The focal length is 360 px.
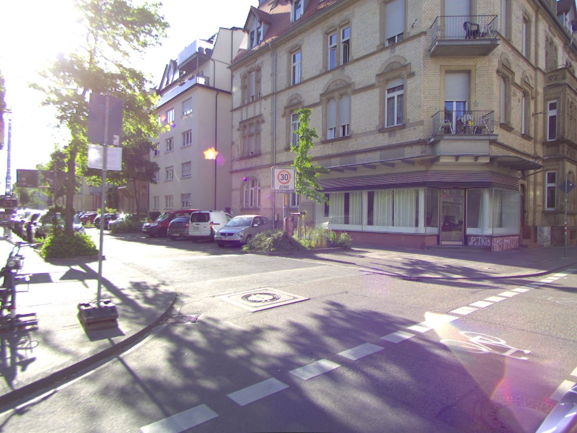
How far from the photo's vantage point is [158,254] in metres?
13.5

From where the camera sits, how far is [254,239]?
14.2 m

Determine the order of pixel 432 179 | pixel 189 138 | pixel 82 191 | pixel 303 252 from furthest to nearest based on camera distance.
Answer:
pixel 82 191
pixel 189 138
pixel 432 179
pixel 303 252

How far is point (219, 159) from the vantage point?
3356 cm

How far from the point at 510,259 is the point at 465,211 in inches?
304

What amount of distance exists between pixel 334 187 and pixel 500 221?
26.9 feet

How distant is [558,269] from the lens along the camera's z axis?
10.7 metres

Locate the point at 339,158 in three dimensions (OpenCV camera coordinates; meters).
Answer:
(2.73, -2.97, 19.03)

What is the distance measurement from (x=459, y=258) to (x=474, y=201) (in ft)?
26.4

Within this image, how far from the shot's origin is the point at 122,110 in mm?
4925

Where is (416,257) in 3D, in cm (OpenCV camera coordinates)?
(443, 134, 1233)

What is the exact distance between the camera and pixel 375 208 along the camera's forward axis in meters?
17.8

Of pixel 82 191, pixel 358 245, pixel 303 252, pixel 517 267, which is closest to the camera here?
pixel 517 267

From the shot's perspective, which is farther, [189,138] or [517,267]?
[189,138]

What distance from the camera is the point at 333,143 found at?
765 inches

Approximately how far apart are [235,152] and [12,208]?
28.4m

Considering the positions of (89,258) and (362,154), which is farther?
(362,154)

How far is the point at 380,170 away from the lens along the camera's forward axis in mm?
17068

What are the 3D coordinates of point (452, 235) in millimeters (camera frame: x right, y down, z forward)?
(8866, 965, 19259)

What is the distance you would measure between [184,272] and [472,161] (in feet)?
41.2

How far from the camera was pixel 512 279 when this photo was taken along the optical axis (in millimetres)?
8610

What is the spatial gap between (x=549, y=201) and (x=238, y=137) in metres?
20.1
